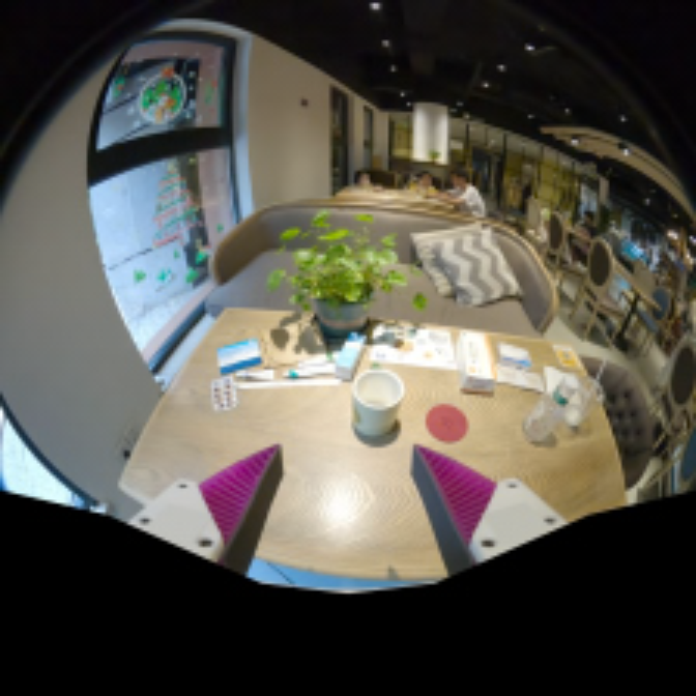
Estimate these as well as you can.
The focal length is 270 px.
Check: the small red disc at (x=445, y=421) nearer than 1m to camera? Yes.
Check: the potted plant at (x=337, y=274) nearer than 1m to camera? Yes.
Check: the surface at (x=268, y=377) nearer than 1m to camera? Yes.
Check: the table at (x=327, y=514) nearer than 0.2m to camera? No.
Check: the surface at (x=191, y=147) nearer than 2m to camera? Yes.
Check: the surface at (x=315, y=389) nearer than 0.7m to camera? Yes.
